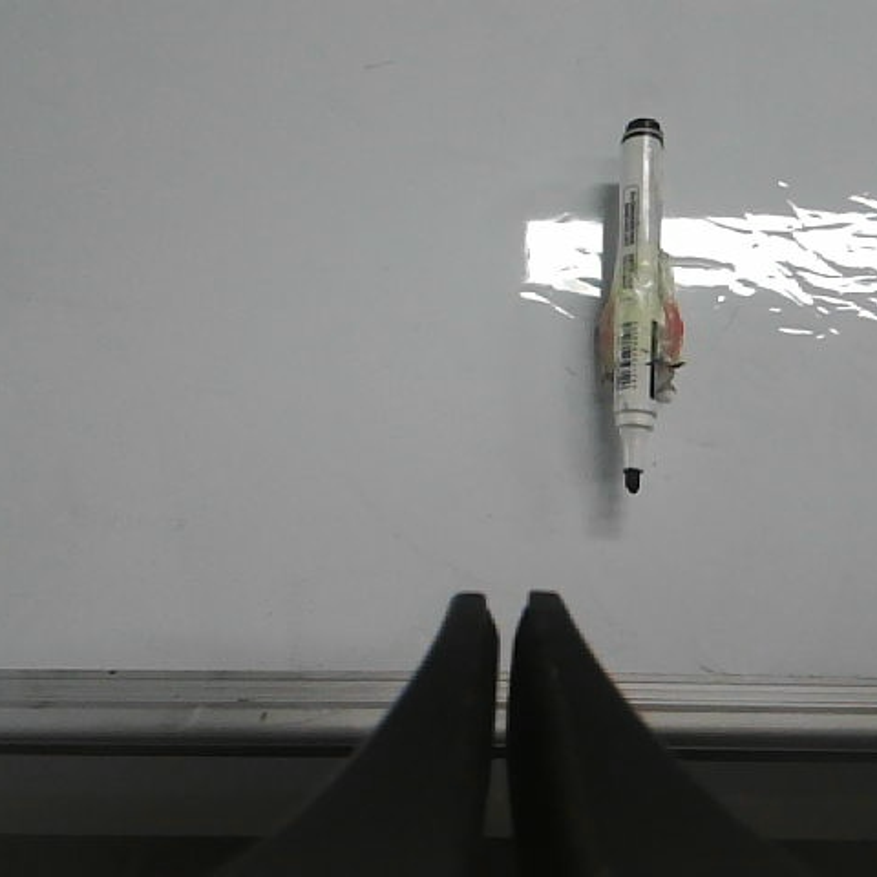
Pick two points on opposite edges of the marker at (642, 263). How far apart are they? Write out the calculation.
True span ≈ 12.8 cm
Edges: (642, 119), (642, 474)
Span in pixels = 474 - 119 = 355 px
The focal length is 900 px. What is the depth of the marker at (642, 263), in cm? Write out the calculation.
Depth = focal length · true span / span in pixels = 900 · 12.8 / 355 = 32.5 cm
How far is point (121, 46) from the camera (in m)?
0.357
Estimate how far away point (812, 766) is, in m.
0.294
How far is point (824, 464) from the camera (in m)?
0.317
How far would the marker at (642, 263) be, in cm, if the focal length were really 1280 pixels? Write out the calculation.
Depth = focal length · true span / span in pixels = 1280 · 12.8 / 355 = 46.2 cm
